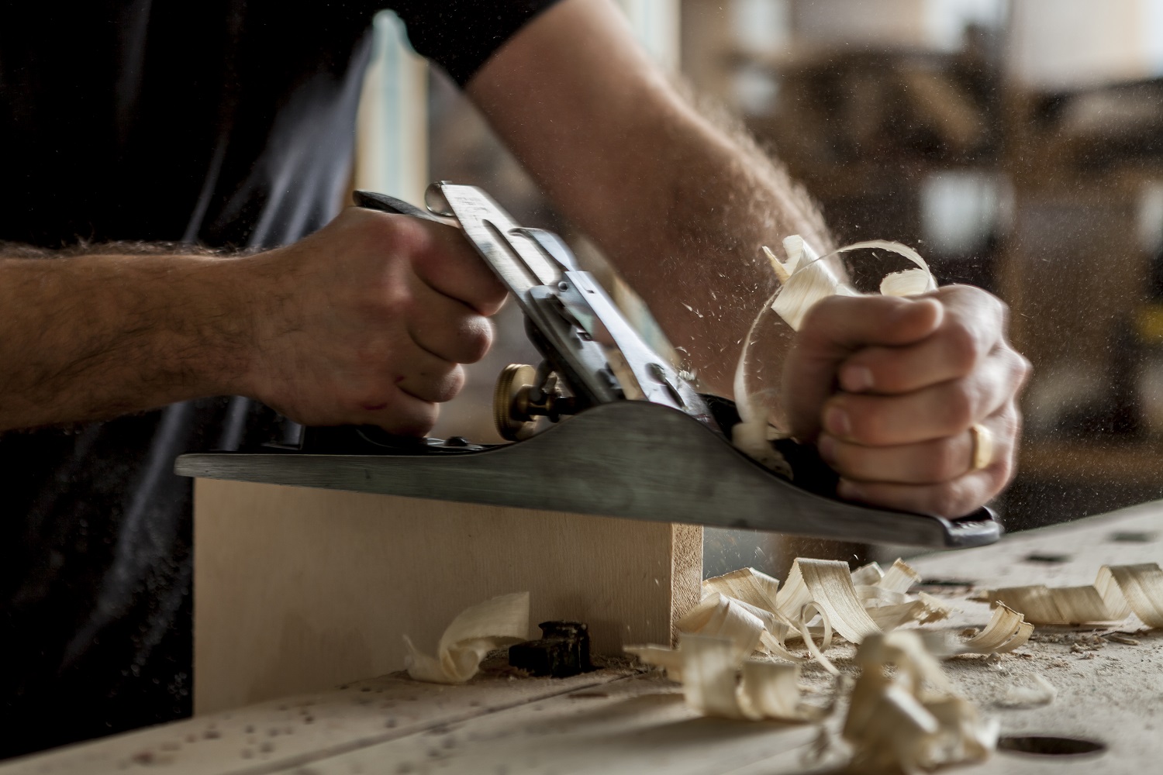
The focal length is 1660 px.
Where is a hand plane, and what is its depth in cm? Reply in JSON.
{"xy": [599, 425], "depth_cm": 65.3}
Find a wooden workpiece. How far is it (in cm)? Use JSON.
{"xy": [404, 580], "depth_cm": 71.3}
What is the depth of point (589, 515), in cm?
65.0
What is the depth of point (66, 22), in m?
0.94
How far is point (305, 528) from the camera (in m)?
0.75
